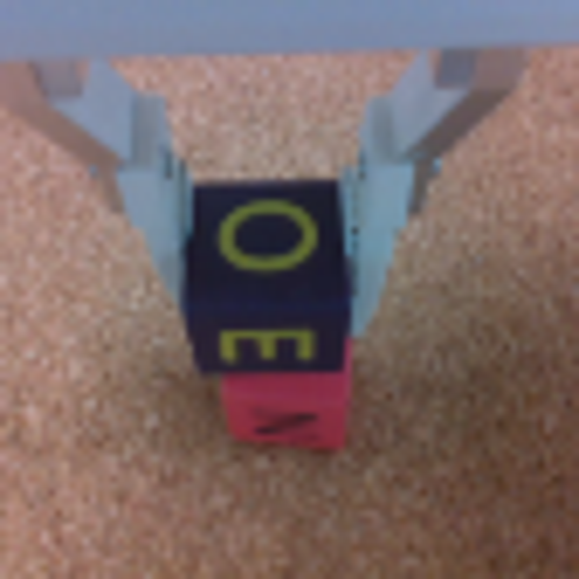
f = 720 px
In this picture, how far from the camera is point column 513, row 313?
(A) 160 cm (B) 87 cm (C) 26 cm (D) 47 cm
(C)
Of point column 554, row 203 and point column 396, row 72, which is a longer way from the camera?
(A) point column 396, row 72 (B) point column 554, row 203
(A)
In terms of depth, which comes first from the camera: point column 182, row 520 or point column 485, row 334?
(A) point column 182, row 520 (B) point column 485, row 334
(A)
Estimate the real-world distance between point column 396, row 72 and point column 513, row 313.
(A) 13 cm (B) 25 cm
(A)
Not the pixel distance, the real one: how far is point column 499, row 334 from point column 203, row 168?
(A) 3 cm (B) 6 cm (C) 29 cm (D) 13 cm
(D)
